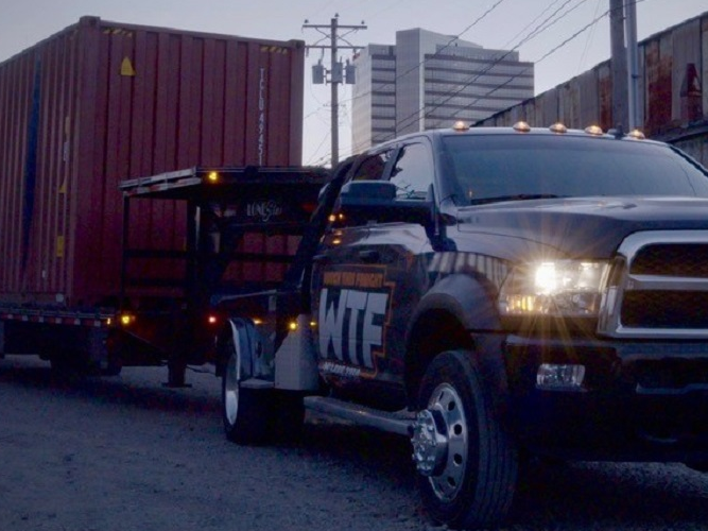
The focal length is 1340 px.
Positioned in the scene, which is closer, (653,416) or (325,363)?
(653,416)

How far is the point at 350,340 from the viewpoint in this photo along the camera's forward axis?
732 centimetres

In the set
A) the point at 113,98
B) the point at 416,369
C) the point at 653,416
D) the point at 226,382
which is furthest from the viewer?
the point at 113,98

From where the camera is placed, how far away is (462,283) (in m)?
5.94

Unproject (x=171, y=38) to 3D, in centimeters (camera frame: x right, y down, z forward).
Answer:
(-177, -219, 1305)

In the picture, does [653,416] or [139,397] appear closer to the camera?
[653,416]

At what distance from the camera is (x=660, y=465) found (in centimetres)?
853

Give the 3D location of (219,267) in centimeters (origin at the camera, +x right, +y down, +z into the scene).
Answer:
(-115, 1, 1146)

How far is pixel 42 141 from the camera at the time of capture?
13.7 meters

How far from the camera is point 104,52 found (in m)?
12.7

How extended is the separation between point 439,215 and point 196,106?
6870mm

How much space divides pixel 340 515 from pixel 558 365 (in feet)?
5.50

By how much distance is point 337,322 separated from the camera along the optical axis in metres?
7.61

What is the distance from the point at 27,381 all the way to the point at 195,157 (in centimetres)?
481

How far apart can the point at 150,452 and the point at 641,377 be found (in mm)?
4544

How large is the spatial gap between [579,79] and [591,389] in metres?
20.3

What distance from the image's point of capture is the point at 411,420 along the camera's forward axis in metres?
6.47

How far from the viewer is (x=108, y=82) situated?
12.7 meters

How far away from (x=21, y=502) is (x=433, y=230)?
250cm

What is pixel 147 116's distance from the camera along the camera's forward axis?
42.3ft

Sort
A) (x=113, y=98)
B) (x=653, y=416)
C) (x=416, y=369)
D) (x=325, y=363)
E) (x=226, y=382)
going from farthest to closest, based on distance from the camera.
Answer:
(x=113, y=98) > (x=226, y=382) > (x=325, y=363) > (x=416, y=369) > (x=653, y=416)

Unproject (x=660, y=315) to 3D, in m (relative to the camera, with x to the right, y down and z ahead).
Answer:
(1.23, 0.20, 5.34)

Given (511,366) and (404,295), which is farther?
(404,295)
